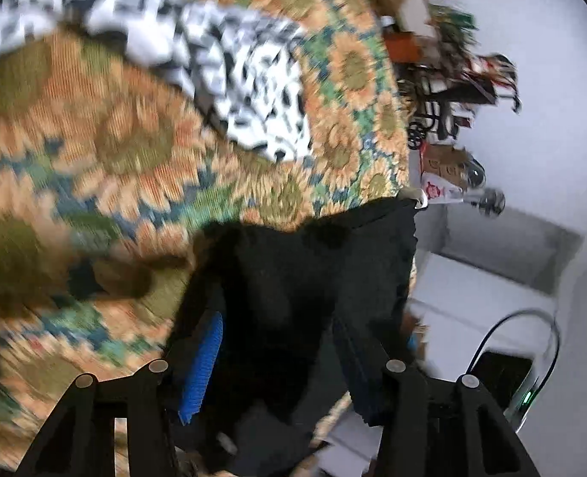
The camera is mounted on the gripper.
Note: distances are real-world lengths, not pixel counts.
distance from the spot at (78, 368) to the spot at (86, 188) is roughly 0.108 m
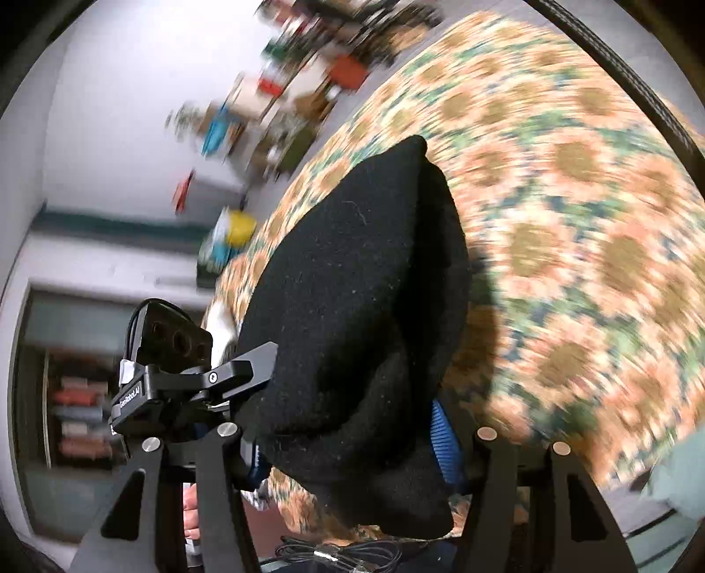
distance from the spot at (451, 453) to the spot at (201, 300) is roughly 3.129 m
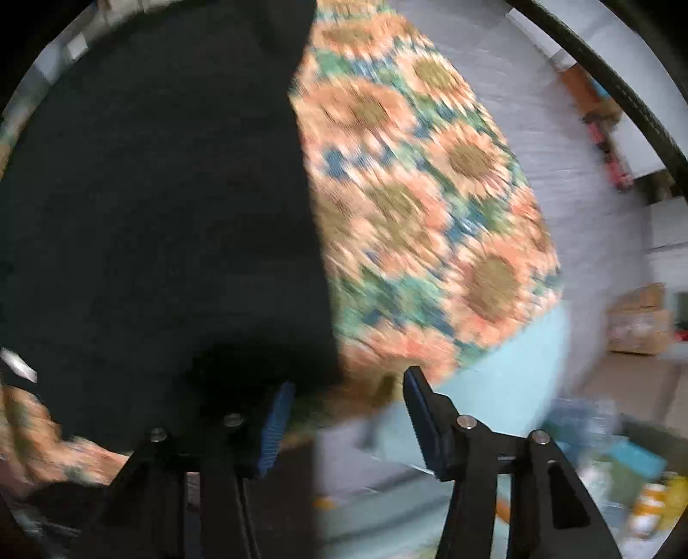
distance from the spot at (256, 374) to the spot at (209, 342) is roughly 0.029 m
